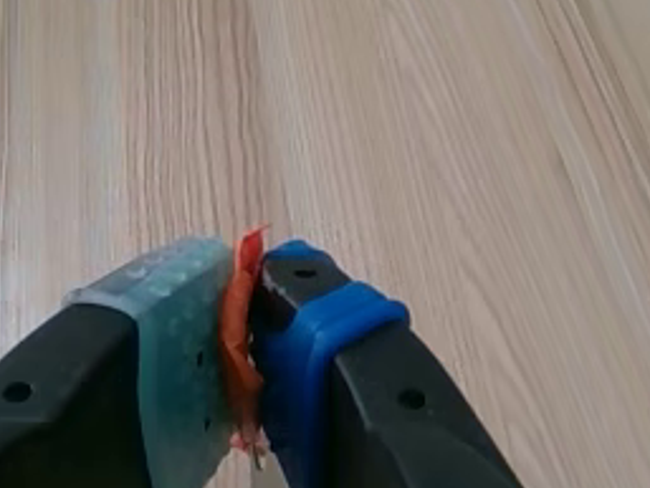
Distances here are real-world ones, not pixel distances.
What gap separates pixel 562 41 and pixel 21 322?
32.4 centimetres

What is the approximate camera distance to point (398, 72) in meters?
0.550

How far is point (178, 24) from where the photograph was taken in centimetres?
59.1

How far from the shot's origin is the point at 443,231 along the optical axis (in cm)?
48.7

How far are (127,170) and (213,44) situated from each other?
9.8cm

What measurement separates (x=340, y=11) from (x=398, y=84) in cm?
6.9

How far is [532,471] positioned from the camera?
1.358 ft

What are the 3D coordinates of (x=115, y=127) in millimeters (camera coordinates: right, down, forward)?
(-116, -64, 550)

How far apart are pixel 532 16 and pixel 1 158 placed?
1.007 ft

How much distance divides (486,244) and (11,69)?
302 millimetres

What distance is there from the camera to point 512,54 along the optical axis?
1.795ft

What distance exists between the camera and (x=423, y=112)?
531 mm

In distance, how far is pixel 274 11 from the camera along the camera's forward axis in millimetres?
587

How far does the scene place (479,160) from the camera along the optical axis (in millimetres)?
509

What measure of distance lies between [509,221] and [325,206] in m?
0.093

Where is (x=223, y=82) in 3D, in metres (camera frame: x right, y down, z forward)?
(-0.057, -0.091, 0.560)

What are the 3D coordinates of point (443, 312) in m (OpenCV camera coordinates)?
(0.055, 0.032, 0.462)

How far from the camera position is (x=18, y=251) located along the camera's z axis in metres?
0.511
